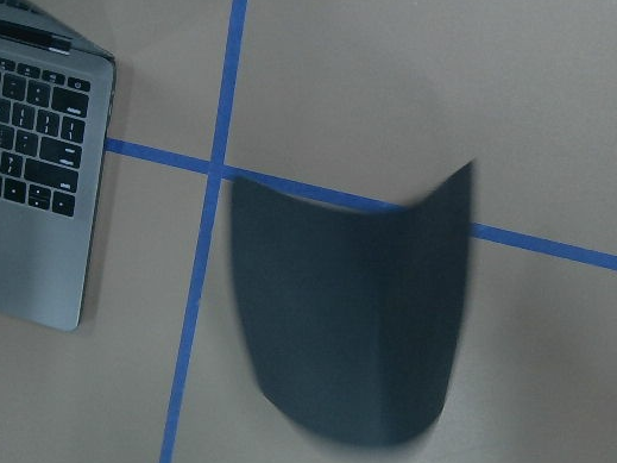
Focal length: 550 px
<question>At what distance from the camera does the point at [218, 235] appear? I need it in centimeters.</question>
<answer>41.2</answer>
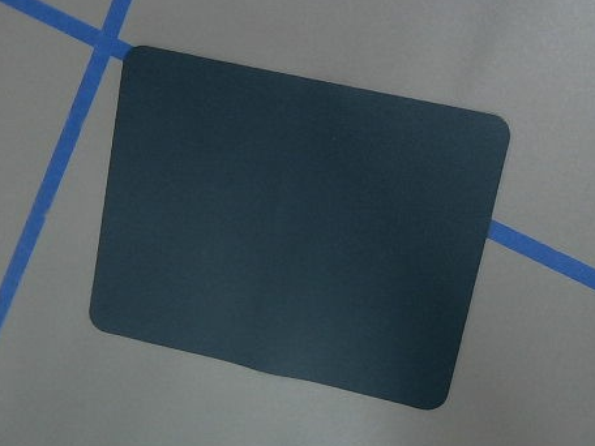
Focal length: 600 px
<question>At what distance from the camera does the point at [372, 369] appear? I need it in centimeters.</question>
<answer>34.0</answer>
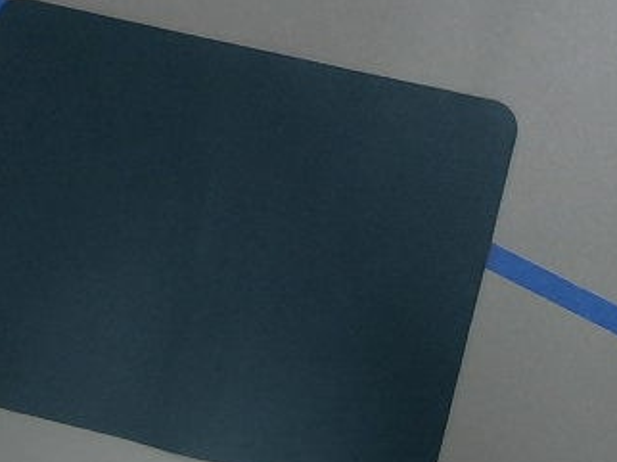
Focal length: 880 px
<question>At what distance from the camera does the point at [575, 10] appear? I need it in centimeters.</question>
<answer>33.4</answer>
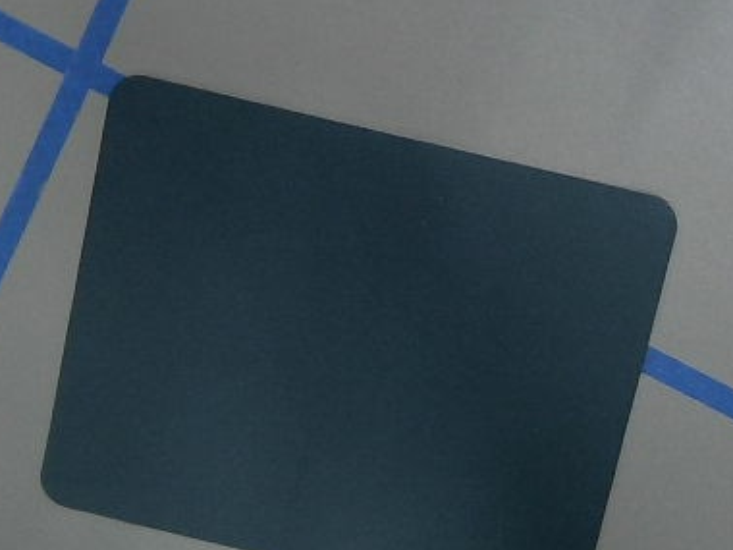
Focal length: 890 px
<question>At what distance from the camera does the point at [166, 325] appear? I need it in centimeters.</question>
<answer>34.3</answer>
